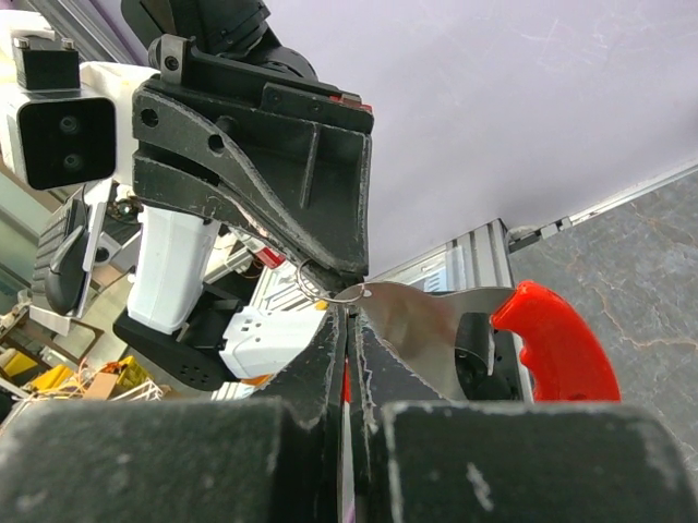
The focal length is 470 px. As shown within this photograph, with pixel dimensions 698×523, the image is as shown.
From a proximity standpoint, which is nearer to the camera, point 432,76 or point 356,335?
point 356,335

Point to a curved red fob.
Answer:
(553, 343)

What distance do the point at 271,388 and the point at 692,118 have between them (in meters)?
0.686

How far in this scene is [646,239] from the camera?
1.678 ft

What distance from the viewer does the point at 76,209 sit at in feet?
1.940

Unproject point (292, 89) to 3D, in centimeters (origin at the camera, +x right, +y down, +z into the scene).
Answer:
(-2.5, -7.6, 20.9)

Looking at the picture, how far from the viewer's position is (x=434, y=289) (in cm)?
68.2

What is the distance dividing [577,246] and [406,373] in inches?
21.52

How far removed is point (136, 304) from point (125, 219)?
258 millimetres

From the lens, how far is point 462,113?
61.2 cm

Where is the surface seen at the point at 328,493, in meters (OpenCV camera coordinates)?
(-0.003, 0.029, 0.060)

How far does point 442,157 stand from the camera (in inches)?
25.77

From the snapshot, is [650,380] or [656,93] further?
[656,93]

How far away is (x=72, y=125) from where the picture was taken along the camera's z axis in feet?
0.669

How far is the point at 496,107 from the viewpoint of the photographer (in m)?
0.601

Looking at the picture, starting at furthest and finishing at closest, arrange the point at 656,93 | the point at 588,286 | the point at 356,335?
the point at 656,93, the point at 588,286, the point at 356,335

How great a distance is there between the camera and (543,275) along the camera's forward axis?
1.873 feet

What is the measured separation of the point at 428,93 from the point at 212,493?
2.052 feet
